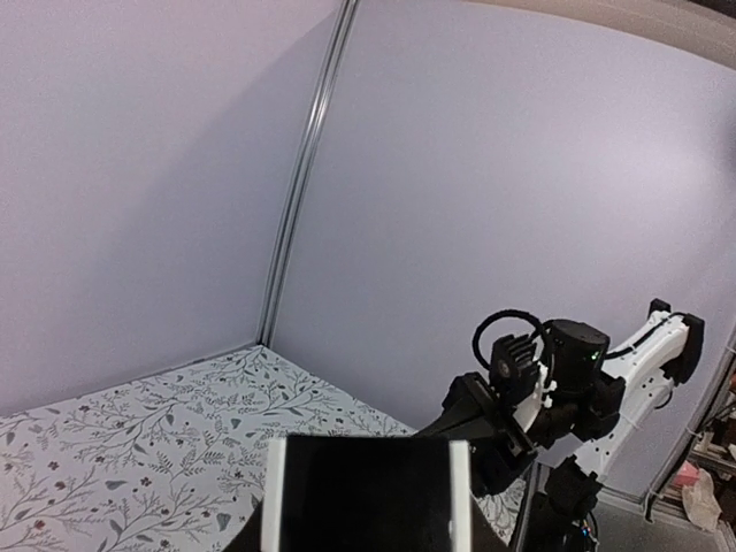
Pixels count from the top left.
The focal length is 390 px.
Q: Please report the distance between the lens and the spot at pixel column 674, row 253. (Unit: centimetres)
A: 58.3
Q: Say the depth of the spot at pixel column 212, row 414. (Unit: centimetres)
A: 63.9
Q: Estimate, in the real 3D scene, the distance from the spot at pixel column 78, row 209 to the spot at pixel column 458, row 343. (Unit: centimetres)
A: 74.1
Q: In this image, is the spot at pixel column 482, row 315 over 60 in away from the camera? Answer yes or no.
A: No.
